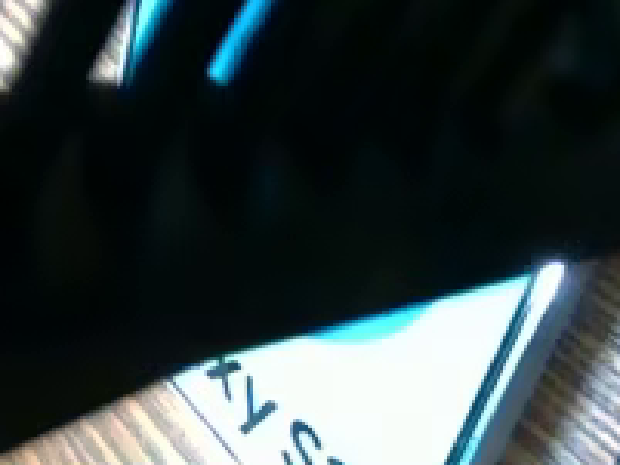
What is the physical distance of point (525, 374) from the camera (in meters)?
0.111

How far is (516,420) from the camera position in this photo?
11.4 centimetres

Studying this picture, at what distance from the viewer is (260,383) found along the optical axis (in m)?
0.142

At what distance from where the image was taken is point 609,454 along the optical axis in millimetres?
108

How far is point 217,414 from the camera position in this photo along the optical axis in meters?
0.154

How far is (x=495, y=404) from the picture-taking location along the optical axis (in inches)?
4.45
